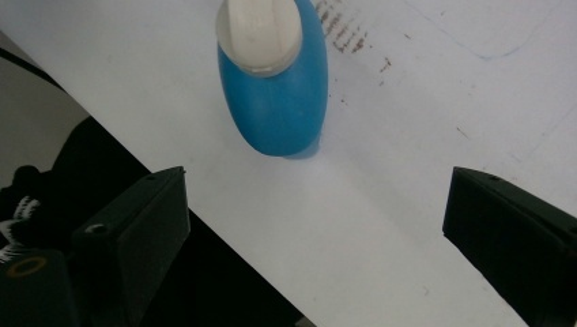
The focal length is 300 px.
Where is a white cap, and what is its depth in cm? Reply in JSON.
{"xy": [259, 29], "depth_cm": 10.4}
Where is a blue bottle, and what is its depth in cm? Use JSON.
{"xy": [272, 74], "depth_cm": 12.0}
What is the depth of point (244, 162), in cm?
30.7
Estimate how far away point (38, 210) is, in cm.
41.4
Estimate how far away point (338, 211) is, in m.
0.296
